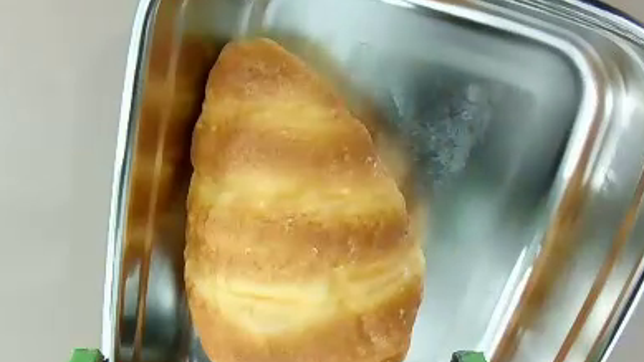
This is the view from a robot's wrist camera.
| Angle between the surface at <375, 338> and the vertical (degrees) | 55 |
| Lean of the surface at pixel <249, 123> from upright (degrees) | 59 |
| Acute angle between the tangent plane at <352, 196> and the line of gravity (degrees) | 46 |
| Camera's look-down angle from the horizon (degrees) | 67 |
